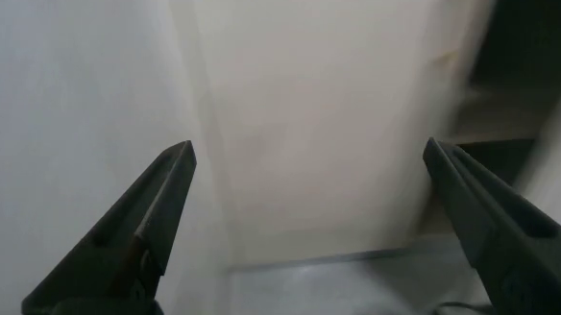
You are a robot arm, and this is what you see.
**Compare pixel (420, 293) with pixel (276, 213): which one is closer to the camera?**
Pixel (276, 213) is nearer the lens.

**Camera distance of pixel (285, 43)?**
Roughly 0.400 m from the viewpoint.

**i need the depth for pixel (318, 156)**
0.522 m or so.

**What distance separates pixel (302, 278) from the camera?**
I'd estimate 0.788 m.

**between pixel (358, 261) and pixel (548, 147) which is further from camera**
That would be pixel (358, 261).

